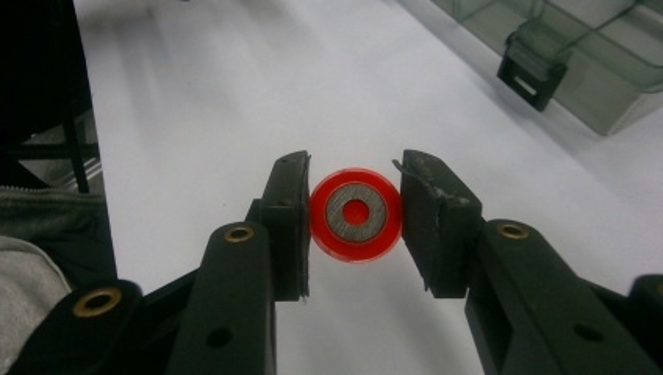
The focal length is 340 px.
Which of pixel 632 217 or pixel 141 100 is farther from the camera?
pixel 141 100

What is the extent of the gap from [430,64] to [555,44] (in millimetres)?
64

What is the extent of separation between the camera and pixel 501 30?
0.155 metres

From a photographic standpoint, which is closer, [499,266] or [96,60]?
[499,266]

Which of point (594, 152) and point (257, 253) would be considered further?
point (594, 152)

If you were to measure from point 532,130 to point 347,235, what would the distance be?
0.357 feet

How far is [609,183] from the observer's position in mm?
131

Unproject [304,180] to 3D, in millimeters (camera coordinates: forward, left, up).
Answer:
(88, 7, 2)

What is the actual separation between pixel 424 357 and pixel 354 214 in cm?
7.0

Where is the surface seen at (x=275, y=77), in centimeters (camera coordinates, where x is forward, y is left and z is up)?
(20.7, 3.4, 6.7)

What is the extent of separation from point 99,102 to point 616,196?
31.2cm

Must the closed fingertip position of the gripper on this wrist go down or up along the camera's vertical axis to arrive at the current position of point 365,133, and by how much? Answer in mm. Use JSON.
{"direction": "up", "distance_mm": 34}

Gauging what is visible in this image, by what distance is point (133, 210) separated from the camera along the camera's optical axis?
19.5 centimetres

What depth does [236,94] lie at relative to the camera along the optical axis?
0.211 metres

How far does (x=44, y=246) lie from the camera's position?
0.953ft

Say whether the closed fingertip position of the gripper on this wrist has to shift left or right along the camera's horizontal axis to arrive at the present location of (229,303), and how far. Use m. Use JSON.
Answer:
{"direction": "left", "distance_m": 0.025}

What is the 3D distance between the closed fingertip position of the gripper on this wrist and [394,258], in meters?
0.042

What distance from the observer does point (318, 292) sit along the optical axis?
0.476ft

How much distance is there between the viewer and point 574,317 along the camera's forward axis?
1.93 inches

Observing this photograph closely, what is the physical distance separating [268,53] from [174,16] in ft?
0.367

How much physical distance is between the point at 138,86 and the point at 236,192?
5.25 inches

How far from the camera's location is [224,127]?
0.202m

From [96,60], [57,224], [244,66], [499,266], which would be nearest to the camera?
[499,266]

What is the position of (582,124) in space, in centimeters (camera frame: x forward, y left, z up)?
(14.4, -10.7, 2.7)

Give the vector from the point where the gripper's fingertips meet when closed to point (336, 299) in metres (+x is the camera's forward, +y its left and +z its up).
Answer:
(0.030, 0.006, -0.040)

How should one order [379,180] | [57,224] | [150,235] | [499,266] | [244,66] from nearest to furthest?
1. [499,266]
2. [379,180]
3. [150,235]
4. [244,66]
5. [57,224]

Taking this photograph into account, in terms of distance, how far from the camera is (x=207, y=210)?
180 millimetres
